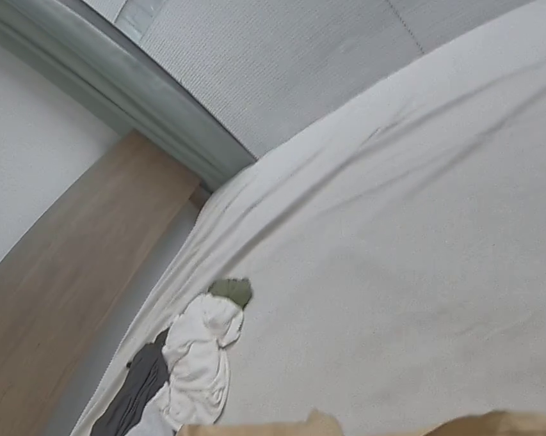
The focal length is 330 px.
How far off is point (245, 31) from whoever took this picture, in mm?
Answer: 1265 millimetres
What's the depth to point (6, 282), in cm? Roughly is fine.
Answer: 84 centimetres
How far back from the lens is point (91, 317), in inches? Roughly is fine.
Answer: 38 inches
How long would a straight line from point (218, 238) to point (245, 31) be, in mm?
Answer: 836 millimetres
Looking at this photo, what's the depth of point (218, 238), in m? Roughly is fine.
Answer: 0.97 metres
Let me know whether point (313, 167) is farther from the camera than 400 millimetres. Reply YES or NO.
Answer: YES
